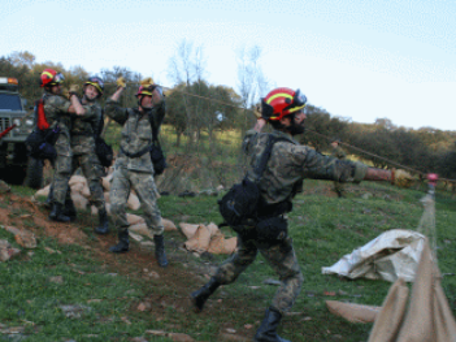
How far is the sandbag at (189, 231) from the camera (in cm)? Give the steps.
Opposite edges: (178, 225), (199, 225)
Physical size ≈ 36.6 cm
Size in pixels = 199 - 178 = 21 px
Focal length ≈ 480 px
Depth = focal length × physical size / size in pixels = 480 × 36.6 / 21 = 836.6 cm
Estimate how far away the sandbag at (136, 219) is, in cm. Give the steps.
Opposite edges: (126, 219), (144, 219)
Physical size ≈ 29.9 cm
Size in pixels = 144 - 126 = 18 px
Depth = focal length × physical size / size in pixels = 480 × 29.9 / 18 = 797.3 cm
